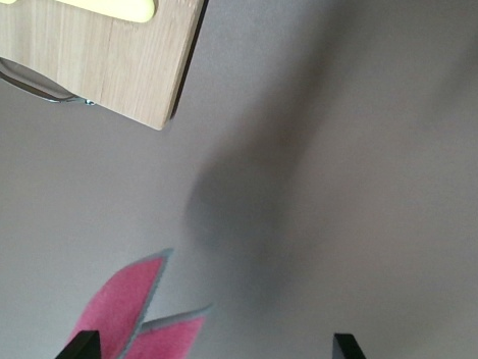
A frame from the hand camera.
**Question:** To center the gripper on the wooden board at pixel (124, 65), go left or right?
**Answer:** I'd say left.

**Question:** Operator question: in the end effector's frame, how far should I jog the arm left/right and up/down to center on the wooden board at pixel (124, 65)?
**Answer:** Move the gripper 3.1in to the left and 5.6in up.

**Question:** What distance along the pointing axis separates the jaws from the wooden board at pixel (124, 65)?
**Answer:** 5.7in.

